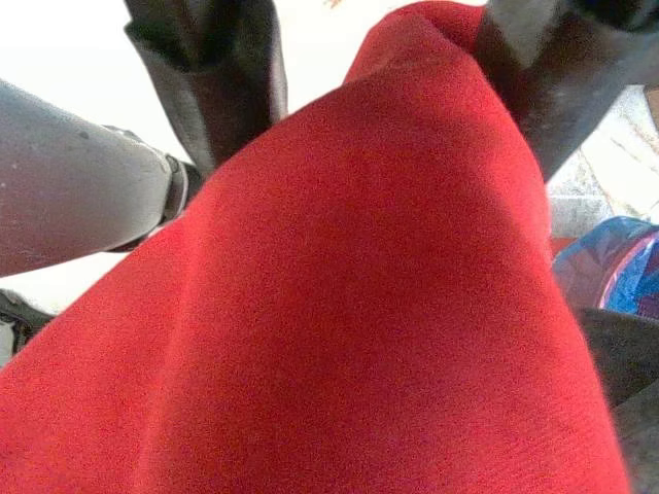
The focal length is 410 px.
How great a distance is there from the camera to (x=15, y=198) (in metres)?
0.131

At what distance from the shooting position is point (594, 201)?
2.693 feet

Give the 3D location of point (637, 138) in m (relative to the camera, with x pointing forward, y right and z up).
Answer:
(0.832, 0.636, 0.237)

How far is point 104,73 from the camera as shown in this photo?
1.878ft

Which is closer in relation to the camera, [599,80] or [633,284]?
[599,80]

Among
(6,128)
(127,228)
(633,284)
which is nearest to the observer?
(6,128)

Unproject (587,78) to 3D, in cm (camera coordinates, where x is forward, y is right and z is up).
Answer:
(5.5, 3.5, 2.4)

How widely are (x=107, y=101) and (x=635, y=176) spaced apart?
39.58 inches

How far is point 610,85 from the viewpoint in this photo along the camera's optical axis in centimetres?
5.6

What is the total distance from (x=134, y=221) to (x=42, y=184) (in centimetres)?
6.6

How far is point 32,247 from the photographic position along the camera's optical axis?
0.146 metres

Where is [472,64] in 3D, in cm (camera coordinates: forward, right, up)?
(6.1, 2.1, 2.9)

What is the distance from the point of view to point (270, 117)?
6.4cm

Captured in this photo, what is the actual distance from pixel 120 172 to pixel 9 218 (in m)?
0.059

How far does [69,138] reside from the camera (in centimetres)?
14.9

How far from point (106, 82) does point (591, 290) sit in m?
0.743

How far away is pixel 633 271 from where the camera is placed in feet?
1.830

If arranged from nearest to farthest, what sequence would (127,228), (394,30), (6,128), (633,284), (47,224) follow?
(394,30)
(6,128)
(47,224)
(127,228)
(633,284)

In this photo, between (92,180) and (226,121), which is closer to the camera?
(226,121)

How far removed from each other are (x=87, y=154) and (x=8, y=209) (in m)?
0.038

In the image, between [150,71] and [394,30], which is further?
[394,30]

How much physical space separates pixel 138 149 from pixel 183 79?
17.1cm

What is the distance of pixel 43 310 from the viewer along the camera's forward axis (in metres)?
0.613
